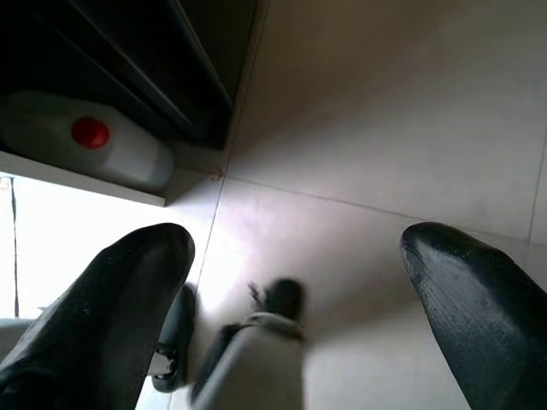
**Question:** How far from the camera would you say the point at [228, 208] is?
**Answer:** roughly 0.698m

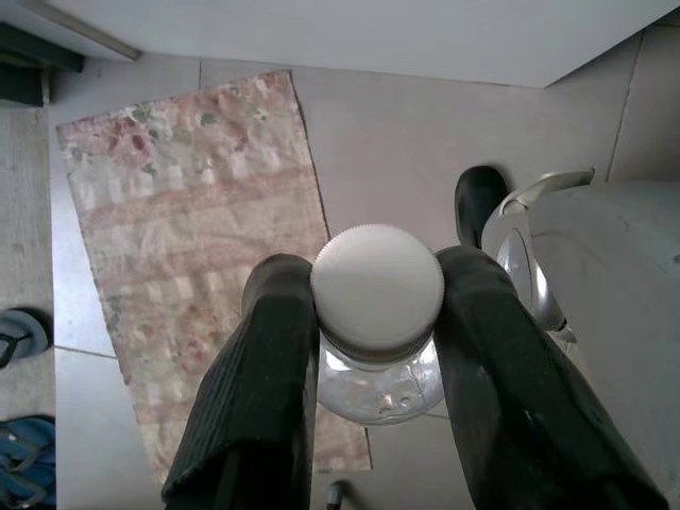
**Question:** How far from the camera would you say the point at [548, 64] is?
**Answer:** roughly 0.469m

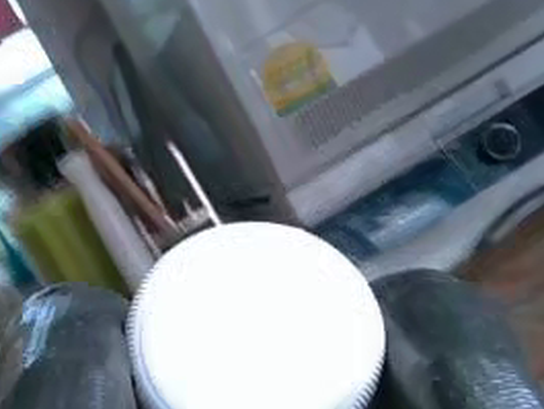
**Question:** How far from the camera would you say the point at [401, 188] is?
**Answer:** roughly 1.097m

